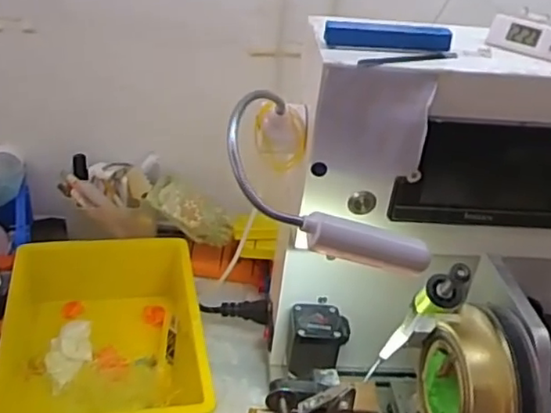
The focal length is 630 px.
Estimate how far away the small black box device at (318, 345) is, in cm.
55.8
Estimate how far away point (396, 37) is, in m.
0.429
